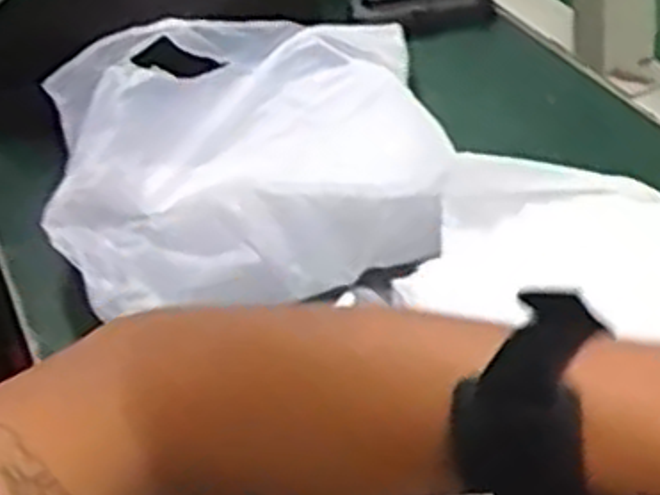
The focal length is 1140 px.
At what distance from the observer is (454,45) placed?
853mm

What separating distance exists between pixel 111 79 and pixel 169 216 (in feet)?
0.395

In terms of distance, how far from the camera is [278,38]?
81.0 cm

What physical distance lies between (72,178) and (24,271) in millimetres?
269

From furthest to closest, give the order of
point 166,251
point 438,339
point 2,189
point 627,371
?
point 2,189 > point 166,251 > point 438,339 > point 627,371

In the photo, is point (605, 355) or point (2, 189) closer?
point (605, 355)

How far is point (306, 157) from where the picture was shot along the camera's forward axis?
27.03 inches

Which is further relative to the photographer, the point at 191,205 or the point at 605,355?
the point at 191,205

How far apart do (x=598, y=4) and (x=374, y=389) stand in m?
0.480

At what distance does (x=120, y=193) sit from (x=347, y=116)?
0.480 ft

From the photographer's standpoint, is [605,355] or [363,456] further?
[363,456]

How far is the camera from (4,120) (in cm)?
86.2

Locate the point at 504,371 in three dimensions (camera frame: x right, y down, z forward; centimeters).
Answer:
(4.7, 3.3, 31.0)

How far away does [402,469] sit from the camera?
344mm

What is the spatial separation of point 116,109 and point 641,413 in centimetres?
49.9

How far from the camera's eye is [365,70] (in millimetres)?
756

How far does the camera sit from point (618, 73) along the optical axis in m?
0.755

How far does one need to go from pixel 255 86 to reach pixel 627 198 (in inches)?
10.49

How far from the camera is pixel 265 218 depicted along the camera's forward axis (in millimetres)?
630

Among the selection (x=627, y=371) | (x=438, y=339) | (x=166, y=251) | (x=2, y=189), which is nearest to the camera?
(x=627, y=371)

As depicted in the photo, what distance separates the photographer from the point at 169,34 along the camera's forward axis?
75.7cm

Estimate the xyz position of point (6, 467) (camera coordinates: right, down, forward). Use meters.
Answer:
(-0.091, 0.062, 0.329)

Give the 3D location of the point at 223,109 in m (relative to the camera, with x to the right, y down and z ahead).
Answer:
(-0.069, -0.089, 0.740)
